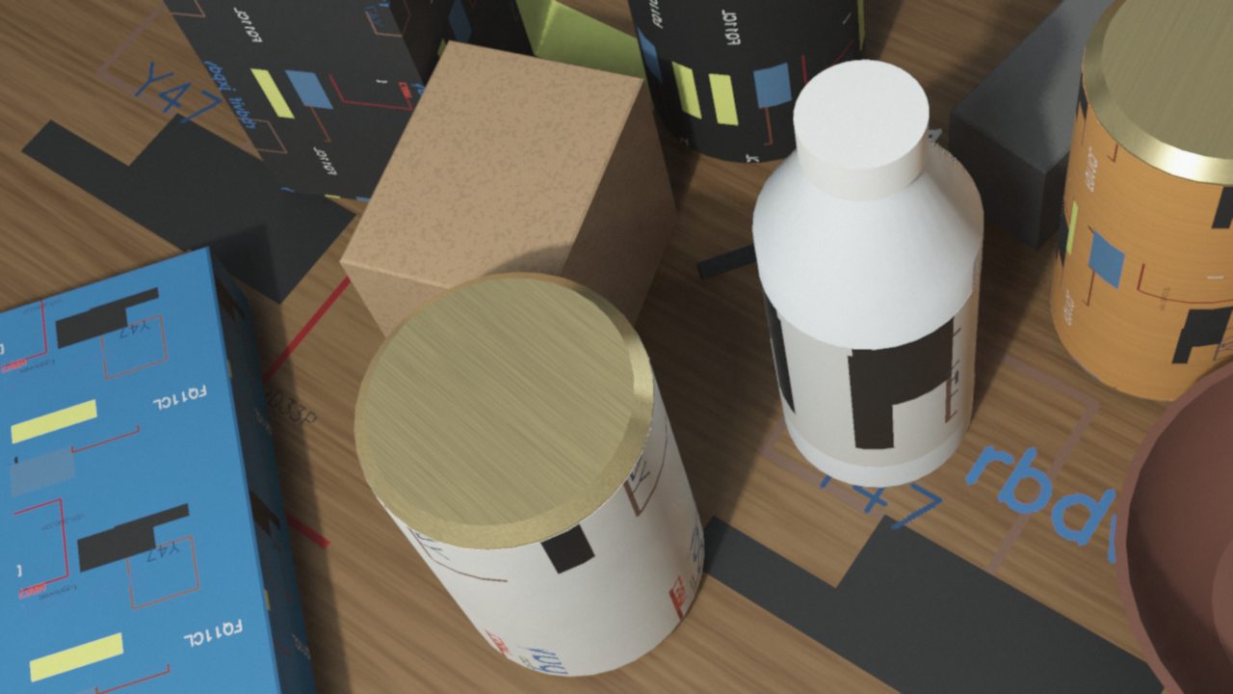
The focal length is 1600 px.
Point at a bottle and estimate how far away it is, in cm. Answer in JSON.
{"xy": [871, 280], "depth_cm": 37.9}
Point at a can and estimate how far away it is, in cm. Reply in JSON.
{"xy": [535, 470], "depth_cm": 37.2}
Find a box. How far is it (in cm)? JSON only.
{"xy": [516, 185], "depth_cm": 45.4}
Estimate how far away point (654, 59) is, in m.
0.506
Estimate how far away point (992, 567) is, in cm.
45.7
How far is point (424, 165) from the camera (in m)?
0.462
